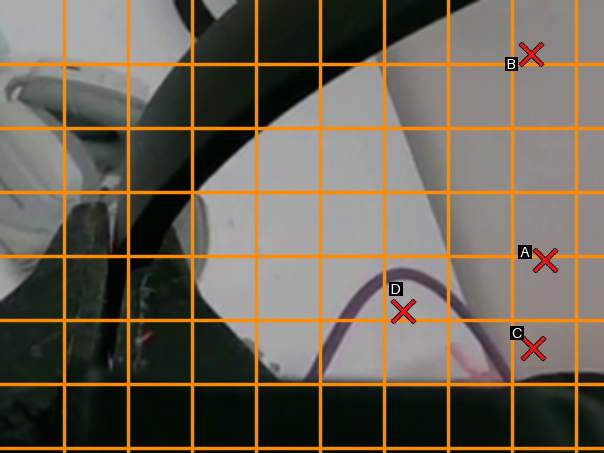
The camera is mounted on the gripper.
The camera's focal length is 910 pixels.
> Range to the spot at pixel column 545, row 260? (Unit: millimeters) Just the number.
955
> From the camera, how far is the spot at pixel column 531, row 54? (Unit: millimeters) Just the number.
946
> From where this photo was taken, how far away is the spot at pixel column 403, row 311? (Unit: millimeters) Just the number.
938
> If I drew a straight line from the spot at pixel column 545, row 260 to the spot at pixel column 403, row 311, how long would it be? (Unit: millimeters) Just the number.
152
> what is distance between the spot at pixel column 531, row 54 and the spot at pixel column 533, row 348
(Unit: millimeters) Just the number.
298
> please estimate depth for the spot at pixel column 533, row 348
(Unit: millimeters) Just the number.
973
